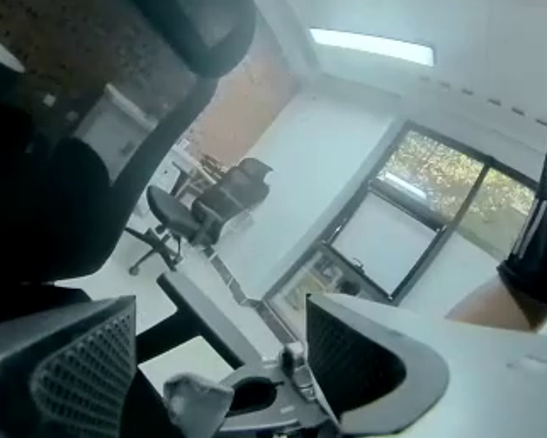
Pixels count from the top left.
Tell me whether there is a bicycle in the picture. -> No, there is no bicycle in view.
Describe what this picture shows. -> A tilted view of an office-like room shows a black office chair by a white wall, dark-framed windows with foliage outside, a ceiling light, and gripper jaws in the foreground.
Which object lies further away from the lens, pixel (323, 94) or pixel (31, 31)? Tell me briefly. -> My answer is pixel (323, 94).
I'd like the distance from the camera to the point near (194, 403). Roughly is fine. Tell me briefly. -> 0.2 meters, roughly.
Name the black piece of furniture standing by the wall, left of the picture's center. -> It is a black office chair.
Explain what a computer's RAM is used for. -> RAM temporarily holds the data and programs that a computer is actively using.
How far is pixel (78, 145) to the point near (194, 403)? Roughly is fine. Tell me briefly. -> It's about 0.4 meters.
